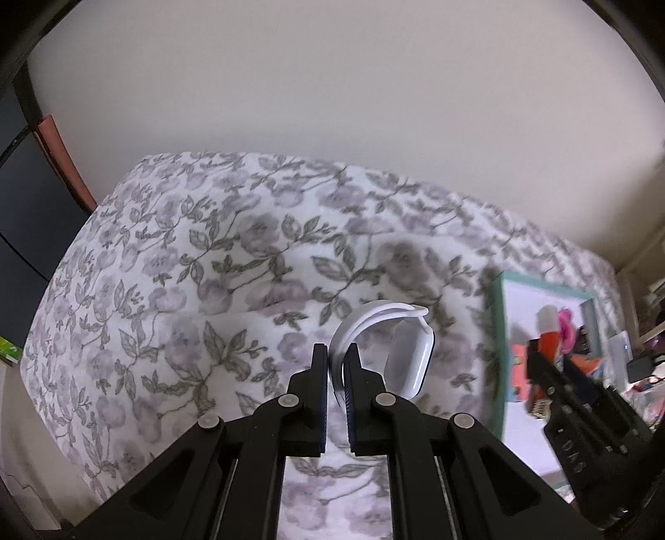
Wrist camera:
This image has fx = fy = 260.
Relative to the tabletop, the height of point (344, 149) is 37 mm.
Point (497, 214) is 0 mm above the tabletop.
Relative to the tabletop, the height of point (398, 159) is 40 mm.
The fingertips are 144 mm off the tabletop.
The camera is 276 mm above the tabletop.
